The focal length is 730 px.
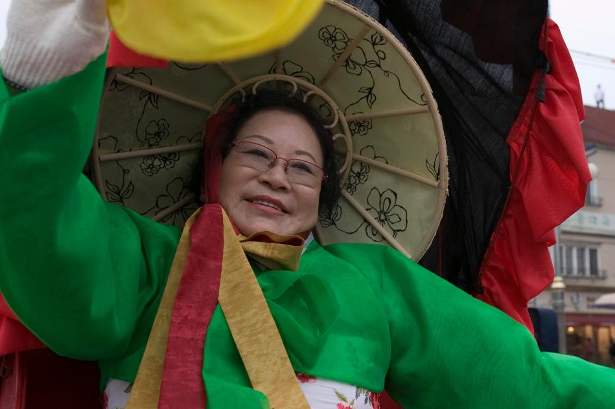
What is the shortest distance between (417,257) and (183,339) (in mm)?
761

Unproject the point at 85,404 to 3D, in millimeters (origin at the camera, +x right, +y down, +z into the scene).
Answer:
(-504, 456, 1688)

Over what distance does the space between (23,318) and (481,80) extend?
4.03 feet

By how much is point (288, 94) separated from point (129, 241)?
0.64m

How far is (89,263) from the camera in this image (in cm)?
121

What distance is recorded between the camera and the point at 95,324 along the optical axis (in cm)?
130

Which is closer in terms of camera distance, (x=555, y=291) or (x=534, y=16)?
(x=534, y=16)

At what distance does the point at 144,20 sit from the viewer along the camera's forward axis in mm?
975

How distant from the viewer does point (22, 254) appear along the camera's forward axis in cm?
111

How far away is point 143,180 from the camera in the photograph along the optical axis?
75.3 inches

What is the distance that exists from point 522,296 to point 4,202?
1326 millimetres

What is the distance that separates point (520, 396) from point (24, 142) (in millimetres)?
1180

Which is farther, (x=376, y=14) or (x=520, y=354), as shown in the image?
(x=376, y=14)

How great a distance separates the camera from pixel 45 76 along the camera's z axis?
1.02 m

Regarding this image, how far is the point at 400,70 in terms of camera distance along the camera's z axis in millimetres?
1898

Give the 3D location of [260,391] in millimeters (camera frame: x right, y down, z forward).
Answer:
(-89, 357, 1394)

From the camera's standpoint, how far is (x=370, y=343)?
1.59 meters

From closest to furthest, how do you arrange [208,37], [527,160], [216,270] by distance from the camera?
[208,37]
[216,270]
[527,160]

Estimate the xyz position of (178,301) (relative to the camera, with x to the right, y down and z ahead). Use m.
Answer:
(-0.25, 0.19, 1.45)

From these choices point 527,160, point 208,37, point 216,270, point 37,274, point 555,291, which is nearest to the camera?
point 208,37

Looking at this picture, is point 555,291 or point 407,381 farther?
point 555,291

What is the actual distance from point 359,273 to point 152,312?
1.60 feet

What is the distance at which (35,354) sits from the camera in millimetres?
1596
